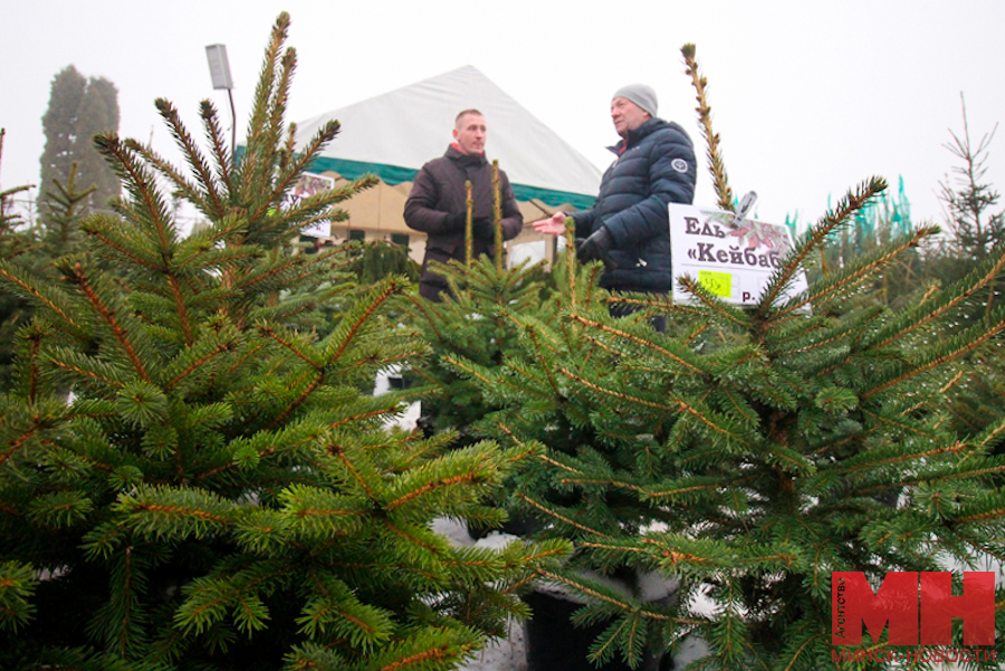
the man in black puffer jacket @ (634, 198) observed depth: 3.02 m
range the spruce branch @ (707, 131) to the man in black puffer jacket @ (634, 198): 1.43 m
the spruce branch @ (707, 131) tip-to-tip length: 0.40 m
